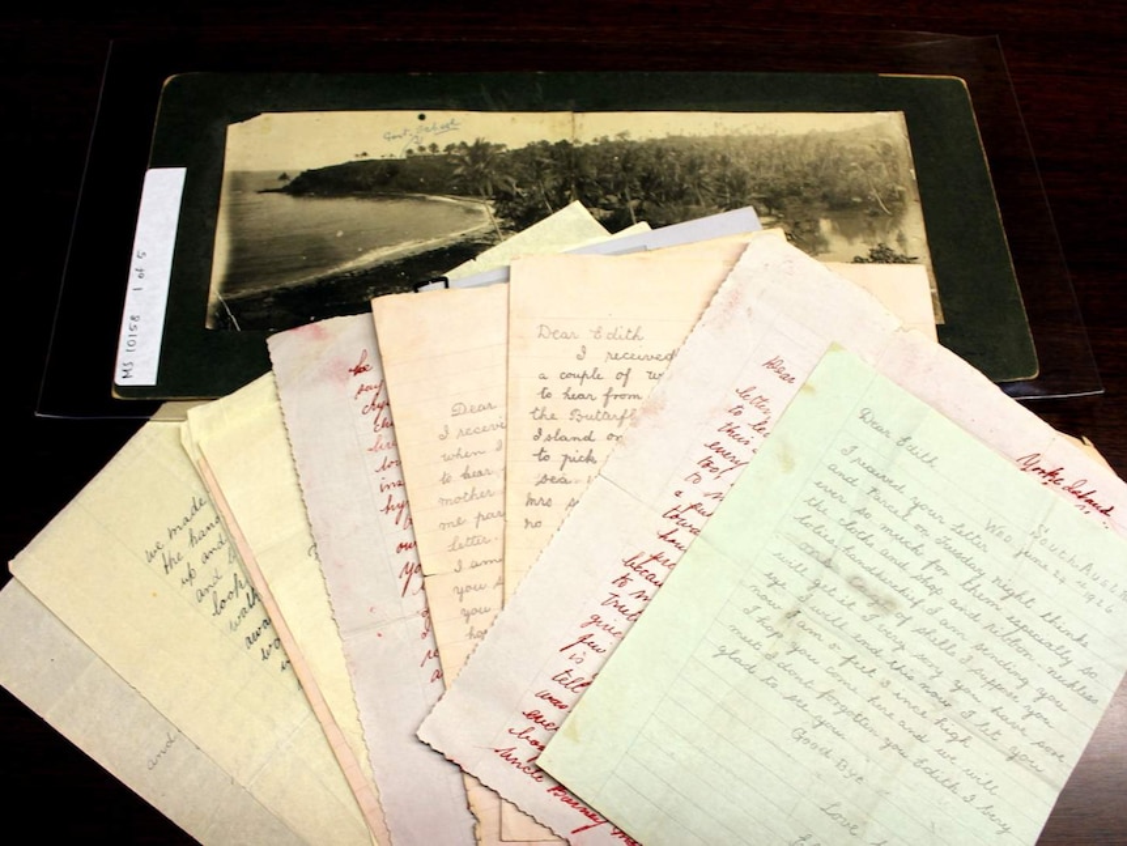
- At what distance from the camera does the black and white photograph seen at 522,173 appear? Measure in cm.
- 54.3 centimetres.
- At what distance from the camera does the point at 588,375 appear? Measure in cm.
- 48.2 centimetres.
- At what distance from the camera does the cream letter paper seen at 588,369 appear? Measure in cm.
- 48.2 centimetres.
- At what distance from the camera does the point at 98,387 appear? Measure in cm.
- 51.0 centimetres.
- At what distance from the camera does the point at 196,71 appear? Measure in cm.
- 56.6 centimetres.
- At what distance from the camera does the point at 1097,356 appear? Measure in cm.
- 53.1 centimetres.
